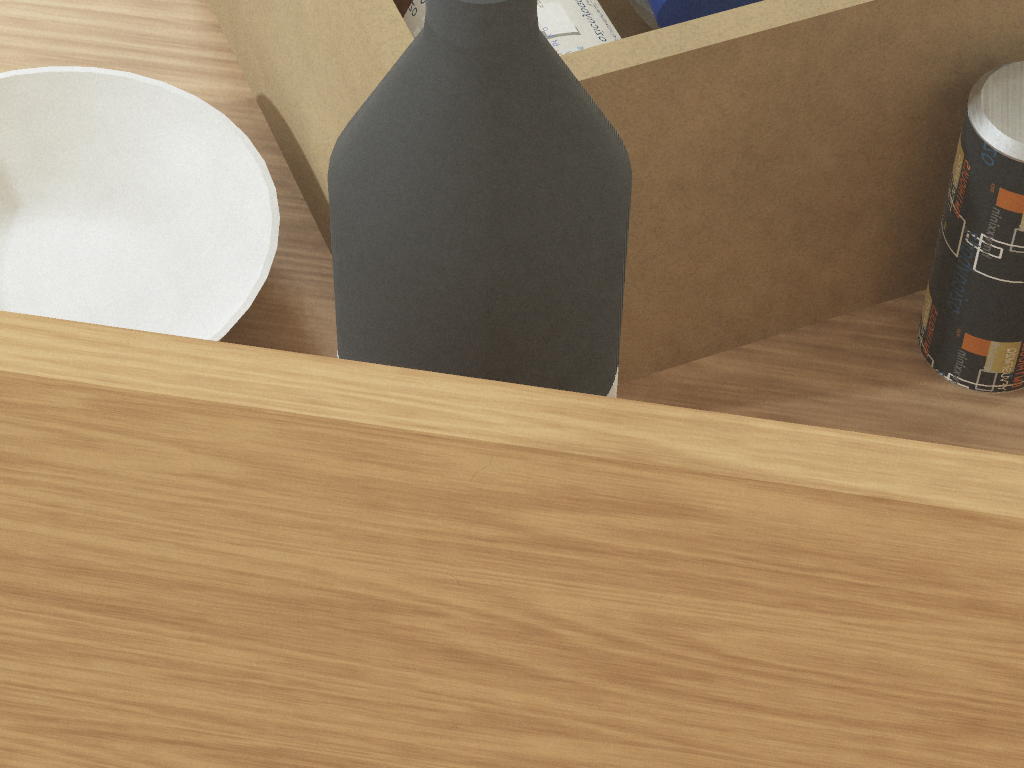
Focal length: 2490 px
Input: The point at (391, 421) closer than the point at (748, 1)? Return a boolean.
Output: True
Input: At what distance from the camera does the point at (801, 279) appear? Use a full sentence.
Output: In this image, the depth of the point at (801, 279) is roughly 0.966m.
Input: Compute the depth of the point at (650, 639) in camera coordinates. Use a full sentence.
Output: The camera's distance to the point at (650, 639) comes out to 0.690m.
